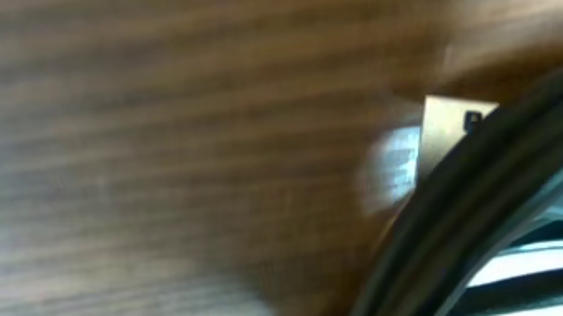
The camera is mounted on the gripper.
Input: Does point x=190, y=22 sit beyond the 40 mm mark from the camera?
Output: yes
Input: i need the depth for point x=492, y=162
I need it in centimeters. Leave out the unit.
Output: 6.3
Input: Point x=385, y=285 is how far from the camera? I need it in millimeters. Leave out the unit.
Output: 72
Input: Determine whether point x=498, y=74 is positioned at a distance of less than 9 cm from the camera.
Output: yes
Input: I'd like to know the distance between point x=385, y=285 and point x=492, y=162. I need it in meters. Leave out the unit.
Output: 0.022
